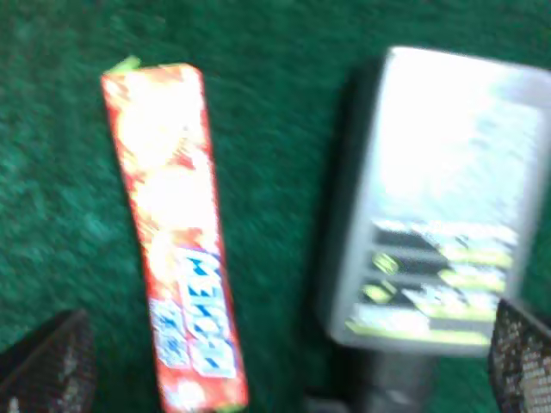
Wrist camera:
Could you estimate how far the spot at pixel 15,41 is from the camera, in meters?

0.172 m or so.

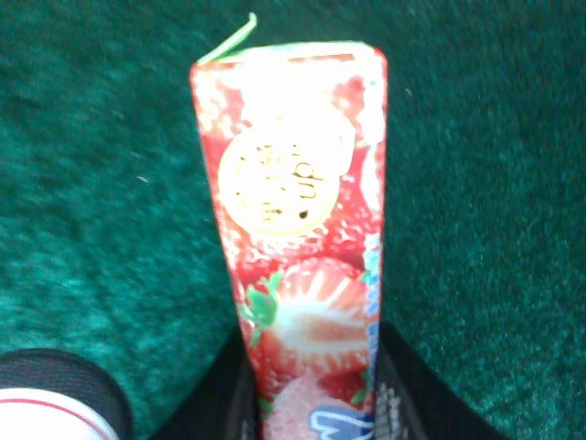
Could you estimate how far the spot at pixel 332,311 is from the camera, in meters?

0.086 m or so.

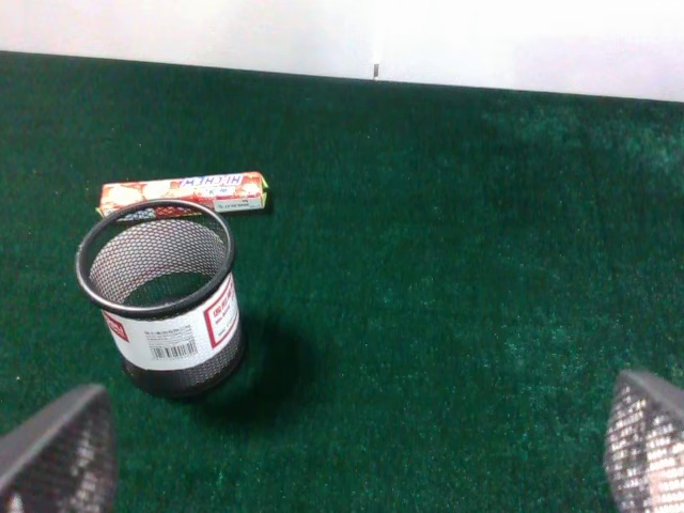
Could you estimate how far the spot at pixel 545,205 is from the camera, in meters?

0.547 m or so.

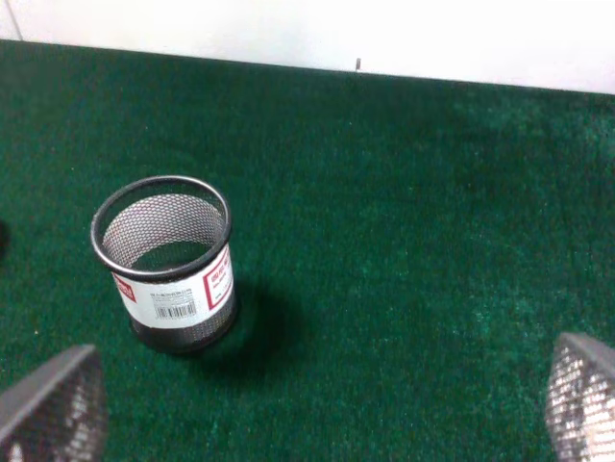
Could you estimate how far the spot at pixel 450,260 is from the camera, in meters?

0.485 m or so.

